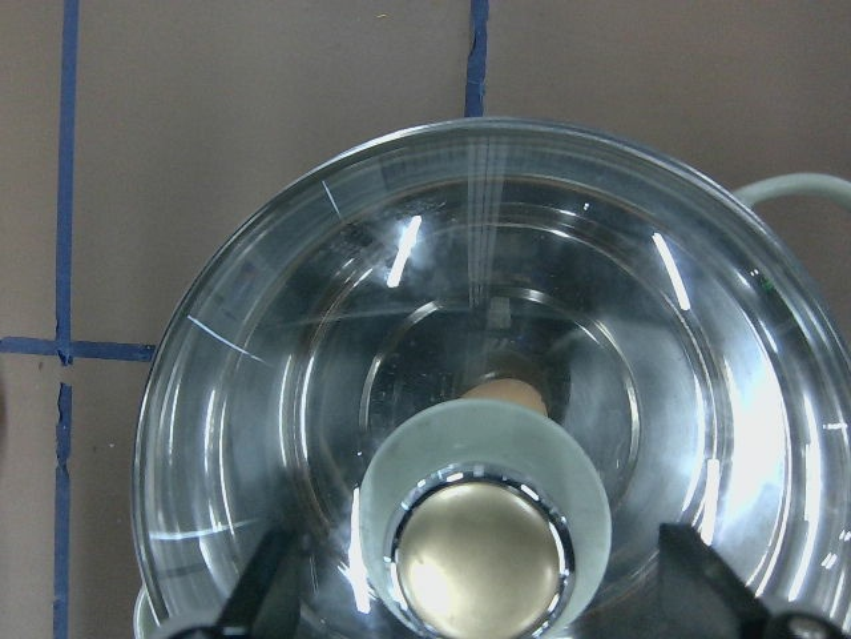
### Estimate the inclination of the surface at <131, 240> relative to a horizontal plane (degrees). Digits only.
0

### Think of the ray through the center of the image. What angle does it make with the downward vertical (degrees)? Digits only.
9

